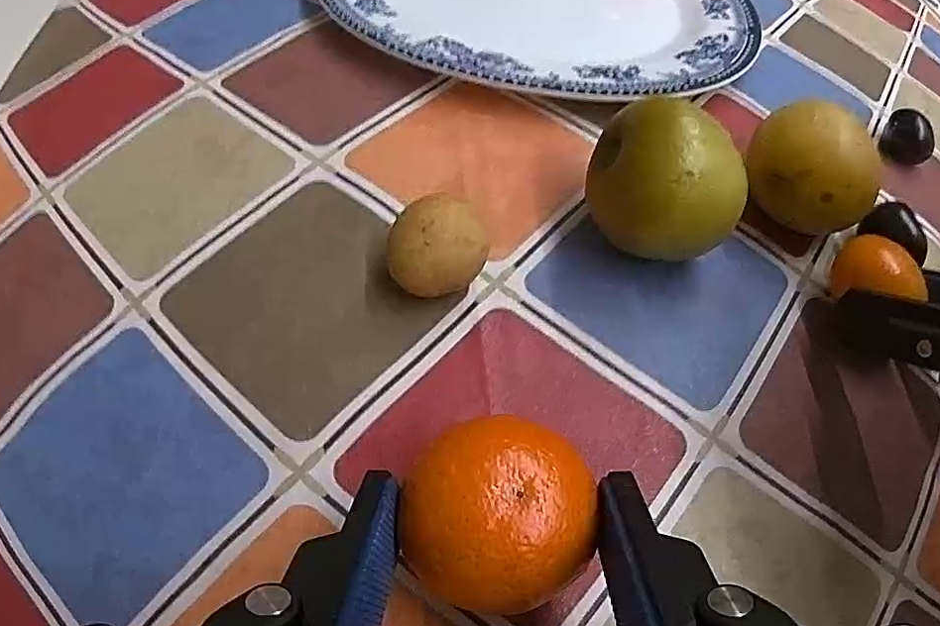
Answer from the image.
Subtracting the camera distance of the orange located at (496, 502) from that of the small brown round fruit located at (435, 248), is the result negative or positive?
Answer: Positive
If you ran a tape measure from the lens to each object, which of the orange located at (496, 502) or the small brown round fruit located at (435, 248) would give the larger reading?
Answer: The small brown round fruit
